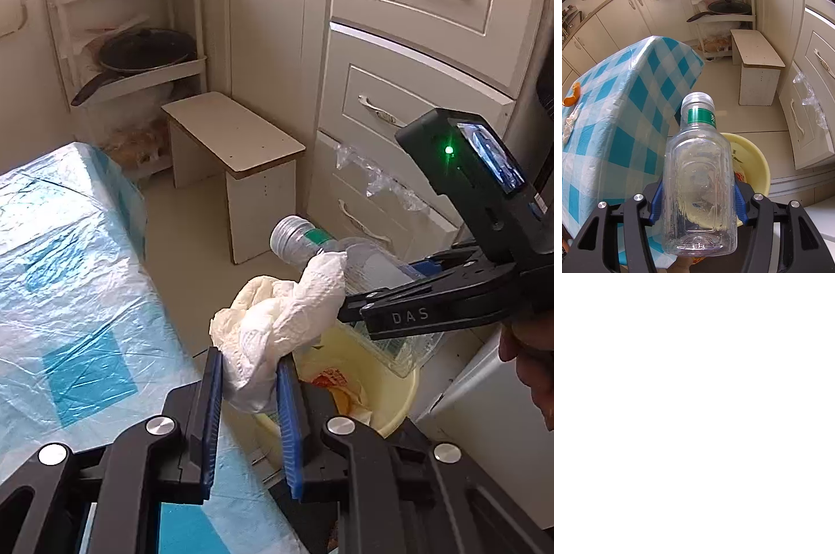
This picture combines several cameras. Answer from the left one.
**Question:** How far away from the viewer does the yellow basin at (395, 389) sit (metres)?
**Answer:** Around 0.428 m.

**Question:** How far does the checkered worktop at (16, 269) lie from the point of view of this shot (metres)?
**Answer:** 0.237 m.

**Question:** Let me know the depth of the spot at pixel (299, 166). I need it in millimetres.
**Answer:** 743 mm.

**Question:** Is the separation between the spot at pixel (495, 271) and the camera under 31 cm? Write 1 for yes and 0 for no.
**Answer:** 1

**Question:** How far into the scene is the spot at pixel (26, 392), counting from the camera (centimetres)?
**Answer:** I'd estimate 17.6 cm.

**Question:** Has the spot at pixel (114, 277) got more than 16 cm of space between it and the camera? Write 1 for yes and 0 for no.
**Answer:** 1

